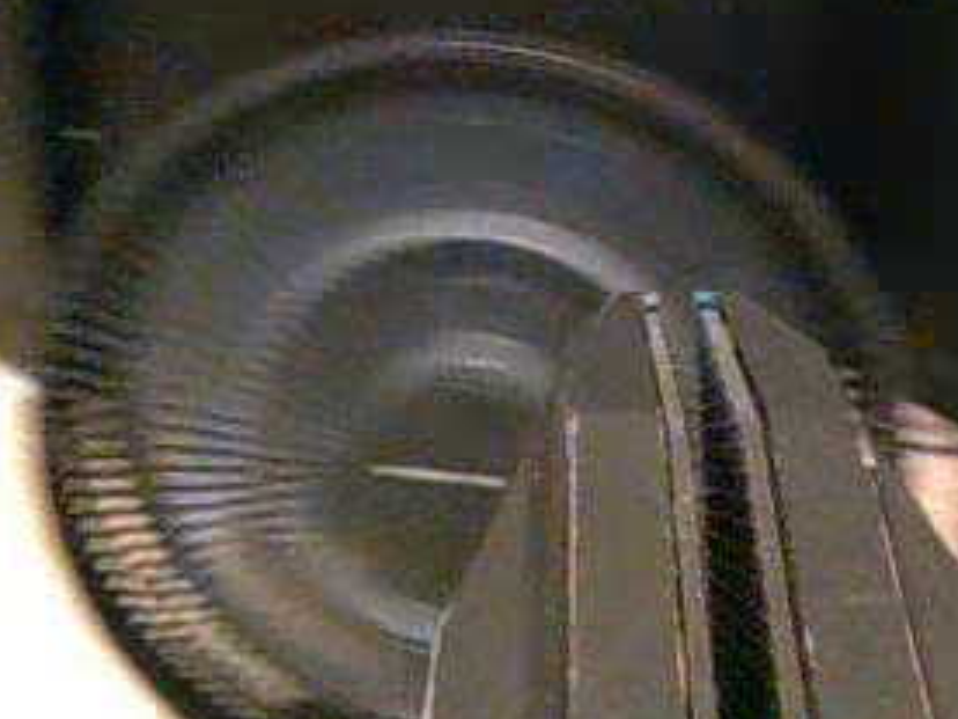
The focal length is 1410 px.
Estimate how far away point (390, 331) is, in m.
0.537
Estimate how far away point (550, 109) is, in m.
0.506
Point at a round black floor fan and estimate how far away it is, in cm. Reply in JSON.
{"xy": [331, 286], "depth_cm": 53.1}
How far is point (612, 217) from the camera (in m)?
0.520
